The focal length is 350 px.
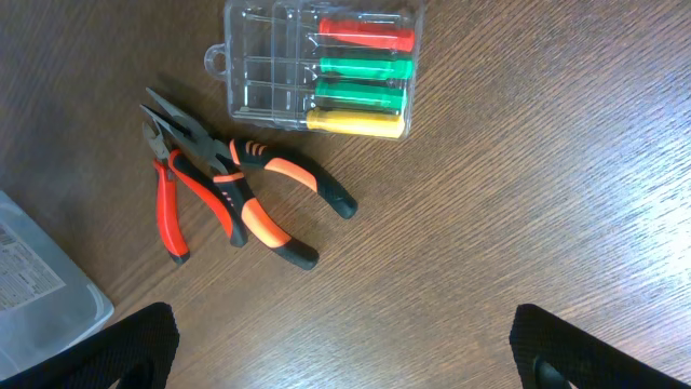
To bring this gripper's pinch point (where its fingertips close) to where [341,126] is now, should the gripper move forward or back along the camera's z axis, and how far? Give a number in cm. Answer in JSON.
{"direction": "forward", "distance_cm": 10.1}

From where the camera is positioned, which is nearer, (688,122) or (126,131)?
(688,122)

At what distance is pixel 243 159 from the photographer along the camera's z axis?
0.743 feet

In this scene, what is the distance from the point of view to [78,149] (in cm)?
28.4

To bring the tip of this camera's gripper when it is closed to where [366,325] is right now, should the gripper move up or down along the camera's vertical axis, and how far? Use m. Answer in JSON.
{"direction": "down", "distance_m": 0.061}

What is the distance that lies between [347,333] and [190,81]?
212 millimetres

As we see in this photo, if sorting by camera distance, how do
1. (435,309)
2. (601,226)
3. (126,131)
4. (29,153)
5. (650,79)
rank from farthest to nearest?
(29,153), (126,131), (435,309), (601,226), (650,79)

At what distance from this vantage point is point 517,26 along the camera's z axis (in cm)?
17.9

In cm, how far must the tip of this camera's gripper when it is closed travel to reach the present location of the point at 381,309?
16.2

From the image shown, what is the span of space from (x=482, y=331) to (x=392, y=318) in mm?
59

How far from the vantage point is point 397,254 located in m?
0.232

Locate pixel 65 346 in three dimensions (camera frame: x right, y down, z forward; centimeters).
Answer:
(-23.3, 12.9, 29.2)

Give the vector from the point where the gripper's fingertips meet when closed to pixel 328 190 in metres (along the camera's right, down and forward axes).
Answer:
(-0.008, -0.036, 0.124)

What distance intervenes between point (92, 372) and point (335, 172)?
0.175 meters

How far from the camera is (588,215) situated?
194 mm

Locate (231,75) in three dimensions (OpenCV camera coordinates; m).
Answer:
(-0.069, -0.074, 0.219)

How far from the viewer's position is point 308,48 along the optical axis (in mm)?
206

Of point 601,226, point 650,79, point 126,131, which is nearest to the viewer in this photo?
point 650,79

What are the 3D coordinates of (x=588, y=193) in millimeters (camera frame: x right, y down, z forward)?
(136, 0, 191)

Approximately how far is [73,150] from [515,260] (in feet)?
1.126

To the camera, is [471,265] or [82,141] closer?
[471,265]

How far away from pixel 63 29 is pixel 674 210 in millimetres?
408

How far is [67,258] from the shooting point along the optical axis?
321 millimetres

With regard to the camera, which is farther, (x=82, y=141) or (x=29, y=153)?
(x=29, y=153)

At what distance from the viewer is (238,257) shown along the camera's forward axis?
269mm

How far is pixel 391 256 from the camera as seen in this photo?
23.4cm

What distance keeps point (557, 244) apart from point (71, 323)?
1.239ft
